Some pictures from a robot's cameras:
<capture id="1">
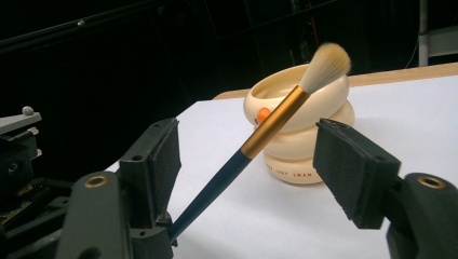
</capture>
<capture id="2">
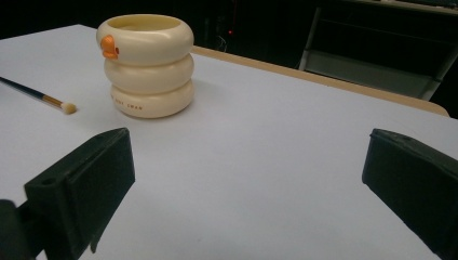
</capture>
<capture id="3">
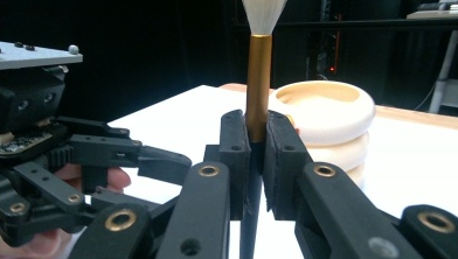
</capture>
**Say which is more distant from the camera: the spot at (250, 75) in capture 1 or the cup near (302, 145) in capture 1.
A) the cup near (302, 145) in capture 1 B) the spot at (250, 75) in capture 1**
B)

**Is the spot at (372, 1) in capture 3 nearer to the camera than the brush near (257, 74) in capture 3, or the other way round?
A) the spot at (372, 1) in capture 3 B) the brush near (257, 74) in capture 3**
B)

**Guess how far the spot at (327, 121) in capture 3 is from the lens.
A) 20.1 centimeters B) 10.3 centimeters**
A)

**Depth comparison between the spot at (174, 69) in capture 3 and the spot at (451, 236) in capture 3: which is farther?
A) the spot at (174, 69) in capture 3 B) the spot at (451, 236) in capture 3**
A)

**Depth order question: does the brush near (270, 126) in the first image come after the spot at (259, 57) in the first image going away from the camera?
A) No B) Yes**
A)

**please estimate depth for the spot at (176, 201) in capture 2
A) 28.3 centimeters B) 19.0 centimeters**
B)

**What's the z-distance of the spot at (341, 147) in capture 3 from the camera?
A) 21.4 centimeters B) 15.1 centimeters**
A)

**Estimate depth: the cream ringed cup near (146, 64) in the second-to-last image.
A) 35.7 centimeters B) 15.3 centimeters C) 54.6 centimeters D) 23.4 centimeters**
D)

